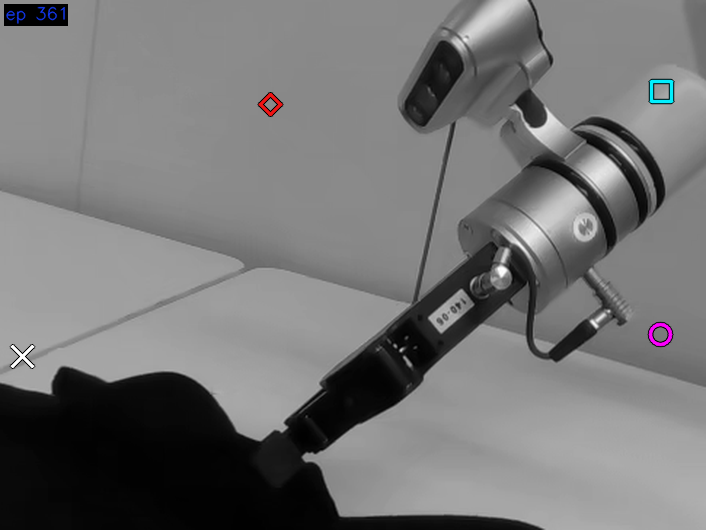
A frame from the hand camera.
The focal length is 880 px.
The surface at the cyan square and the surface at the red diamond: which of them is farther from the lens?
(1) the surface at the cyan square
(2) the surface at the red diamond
2

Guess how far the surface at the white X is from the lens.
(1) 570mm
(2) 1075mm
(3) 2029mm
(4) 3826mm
1

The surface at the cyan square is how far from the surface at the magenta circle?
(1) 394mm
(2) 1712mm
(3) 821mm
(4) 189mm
1

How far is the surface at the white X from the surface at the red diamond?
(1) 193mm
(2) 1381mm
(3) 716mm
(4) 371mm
4

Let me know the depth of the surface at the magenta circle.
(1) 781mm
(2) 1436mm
1

